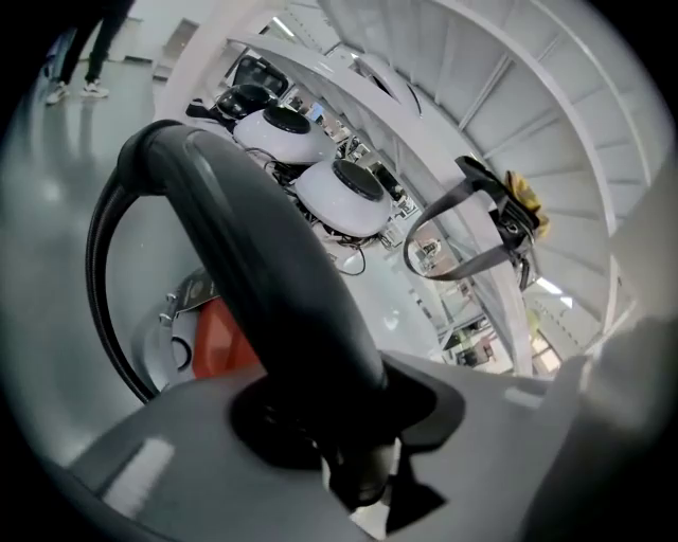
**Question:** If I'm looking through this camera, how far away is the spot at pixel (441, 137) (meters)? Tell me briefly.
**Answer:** It's 0.67 m away.

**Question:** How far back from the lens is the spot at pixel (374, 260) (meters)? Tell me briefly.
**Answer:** Roughly 0.78 m from the viewpoint.

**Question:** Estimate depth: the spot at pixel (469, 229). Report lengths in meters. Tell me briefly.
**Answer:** I'd estimate 0.26 m.

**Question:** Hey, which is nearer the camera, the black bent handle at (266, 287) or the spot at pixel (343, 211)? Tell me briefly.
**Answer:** The black bent handle at (266, 287), by the look of it.

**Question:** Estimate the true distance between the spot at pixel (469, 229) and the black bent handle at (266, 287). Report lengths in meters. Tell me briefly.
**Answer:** Around 0.35 m.

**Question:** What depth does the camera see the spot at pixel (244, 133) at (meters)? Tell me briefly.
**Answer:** Roughly 0.37 m.

